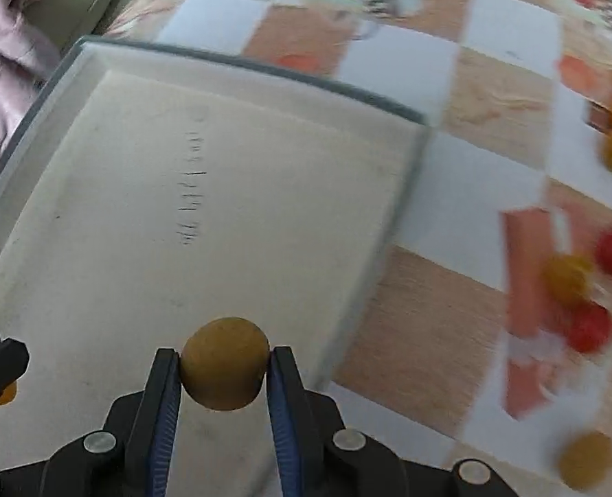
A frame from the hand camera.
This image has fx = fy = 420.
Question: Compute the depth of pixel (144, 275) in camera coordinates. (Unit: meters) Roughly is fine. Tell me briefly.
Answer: 0.20 m or so.

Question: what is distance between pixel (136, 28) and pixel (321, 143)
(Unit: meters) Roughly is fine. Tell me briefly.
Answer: Around 0.17 m, point to point.

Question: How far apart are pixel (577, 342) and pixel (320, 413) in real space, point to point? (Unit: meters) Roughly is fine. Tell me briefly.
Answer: 0.13 m

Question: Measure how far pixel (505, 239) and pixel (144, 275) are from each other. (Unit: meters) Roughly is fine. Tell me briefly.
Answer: Just about 0.18 m.

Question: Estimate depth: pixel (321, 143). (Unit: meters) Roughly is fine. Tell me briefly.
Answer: Looks like 0.21 m.

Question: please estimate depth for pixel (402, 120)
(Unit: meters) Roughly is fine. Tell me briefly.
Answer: Estimated at 0.17 m.

